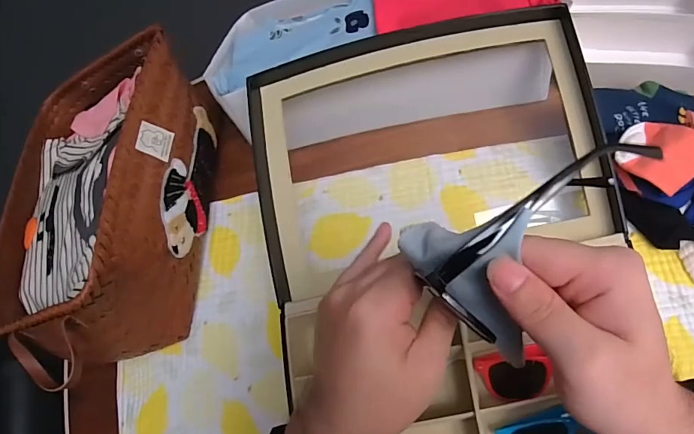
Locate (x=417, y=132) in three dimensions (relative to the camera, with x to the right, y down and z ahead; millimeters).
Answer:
(80, -100, 537)

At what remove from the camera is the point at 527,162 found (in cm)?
47.5

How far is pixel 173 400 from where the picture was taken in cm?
49.0

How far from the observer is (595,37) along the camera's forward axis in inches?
20.28

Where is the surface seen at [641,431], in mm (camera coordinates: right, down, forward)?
(129, 95, 159)

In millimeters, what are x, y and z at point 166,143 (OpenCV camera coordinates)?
(-210, -88, 497)

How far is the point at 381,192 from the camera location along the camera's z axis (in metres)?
0.515

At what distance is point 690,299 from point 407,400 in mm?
323

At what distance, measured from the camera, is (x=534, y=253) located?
7.49 inches

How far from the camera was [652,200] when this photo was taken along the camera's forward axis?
381mm

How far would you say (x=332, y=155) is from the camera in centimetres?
57.7

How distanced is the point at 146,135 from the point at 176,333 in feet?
0.745

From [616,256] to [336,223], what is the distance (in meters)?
0.368

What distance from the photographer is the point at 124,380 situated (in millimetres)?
529

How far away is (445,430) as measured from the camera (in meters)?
0.370
